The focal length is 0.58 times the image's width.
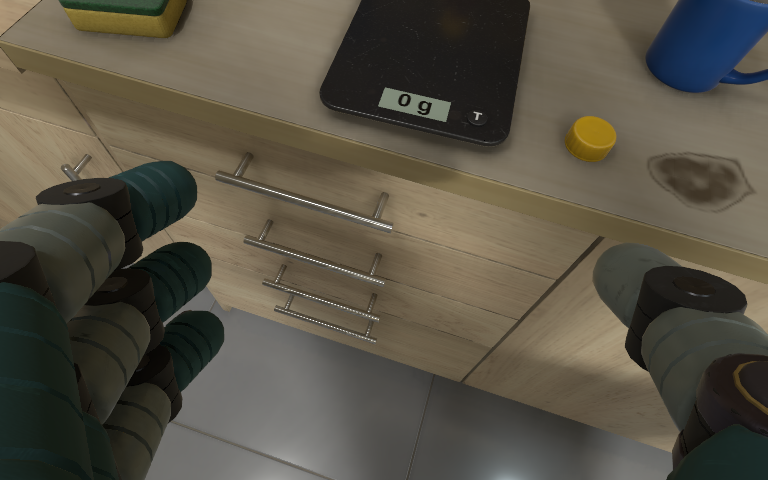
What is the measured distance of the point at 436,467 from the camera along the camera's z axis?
3.421ft

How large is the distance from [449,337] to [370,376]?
1.288ft

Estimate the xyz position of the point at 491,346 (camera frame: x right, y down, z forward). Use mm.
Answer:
(185, 184, 785)

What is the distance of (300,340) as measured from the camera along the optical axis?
116.7 centimetres

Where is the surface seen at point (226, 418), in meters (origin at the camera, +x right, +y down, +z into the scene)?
(-0.369, 0.419, 1.068)

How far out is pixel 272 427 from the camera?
106.4 centimetres

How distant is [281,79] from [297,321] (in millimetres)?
692

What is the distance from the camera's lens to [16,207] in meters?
0.995

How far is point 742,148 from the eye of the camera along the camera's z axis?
0.418 meters

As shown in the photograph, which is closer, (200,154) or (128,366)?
(128,366)

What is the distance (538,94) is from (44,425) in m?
0.452

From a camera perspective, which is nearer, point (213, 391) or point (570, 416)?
point (570, 416)

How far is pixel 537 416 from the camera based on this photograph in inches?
43.70

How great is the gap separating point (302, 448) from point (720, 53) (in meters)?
1.032

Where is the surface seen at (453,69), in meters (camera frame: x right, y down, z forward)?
(0.064, -0.158, 0.421)

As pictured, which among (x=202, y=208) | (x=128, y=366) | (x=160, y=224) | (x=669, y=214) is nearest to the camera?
(x=128, y=366)

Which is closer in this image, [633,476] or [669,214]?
[669,214]

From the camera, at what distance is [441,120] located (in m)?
0.389

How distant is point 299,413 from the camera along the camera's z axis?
1.082 meters

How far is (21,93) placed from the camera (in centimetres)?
57.8

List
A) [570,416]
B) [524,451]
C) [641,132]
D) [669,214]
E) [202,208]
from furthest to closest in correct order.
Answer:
[524,451], [570,416], [202,208], [641,132], [669,214]

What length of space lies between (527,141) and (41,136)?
0.681m

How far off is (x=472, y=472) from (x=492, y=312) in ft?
1.862
